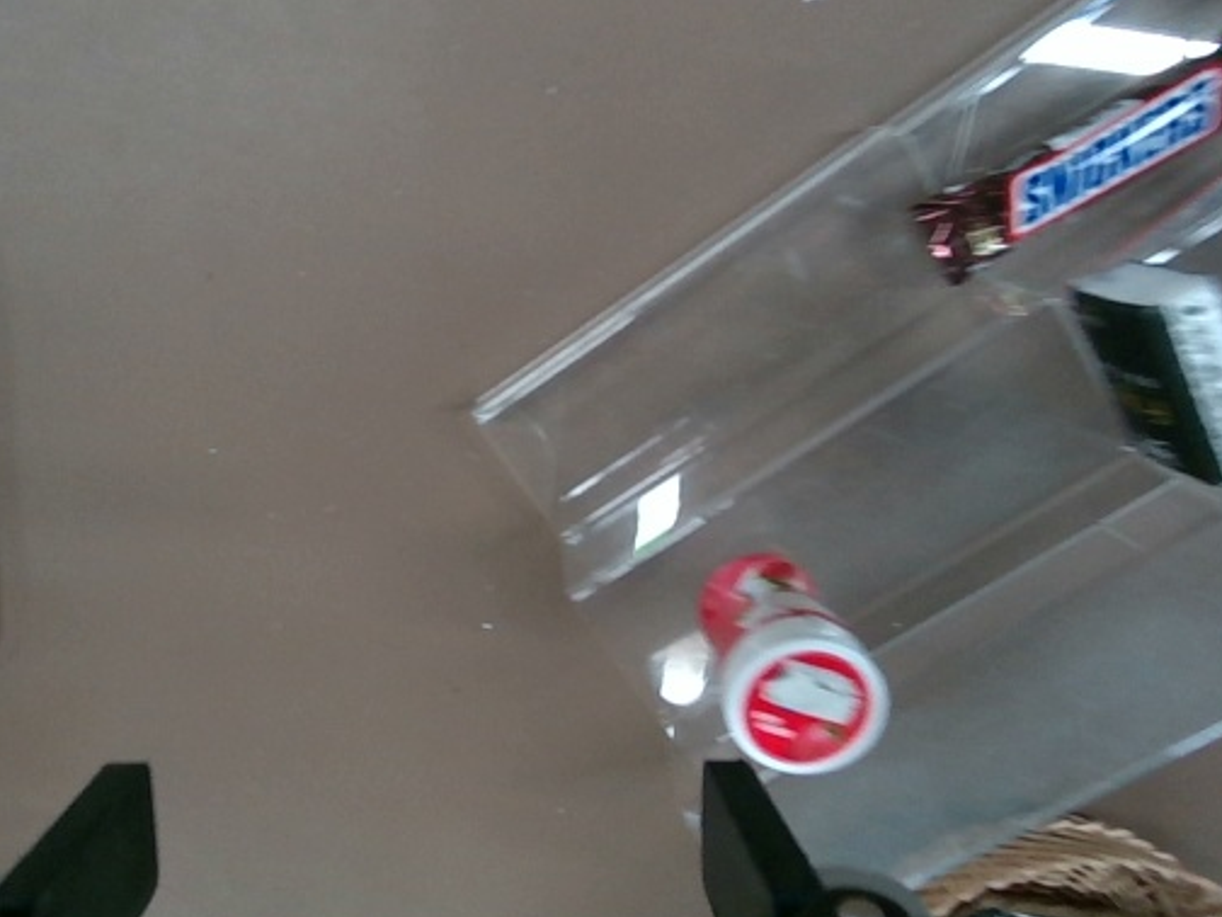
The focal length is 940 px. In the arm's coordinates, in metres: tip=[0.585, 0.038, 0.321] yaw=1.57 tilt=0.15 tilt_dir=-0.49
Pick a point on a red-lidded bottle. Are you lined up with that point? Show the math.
Red-lidded bottle: pixel (801, 690)
Where the gripper would land: (518, 385)
Offset right in the image ≈ 0.103 m
Offset up in the image ≈ -0.074 m
Image right, in the arm's axes = (cos(yaw), sin(yaw)) = (cos(1.57), sin(1.57)) = (0.001, 1.000)
Image up, in the arm's axes = (-sin(yaw), cos(yaw)) = (-1.000, 0.001)
Move = offset right · image right + offset up · image up = 0.103 · (0.001, 1.000) + (-0.074) · (-1.000, 0.001) = (0.074, 0.103) m
Goal = tip + move = (0.585, 0.038) + (0.074, 0.103) = (0.659, 0.141) m
Distance to move = √(0.074² + 0.103²) = 0.127 m
Lined up (within 0.02 m)? 0.127 ≥ 0.02, so no
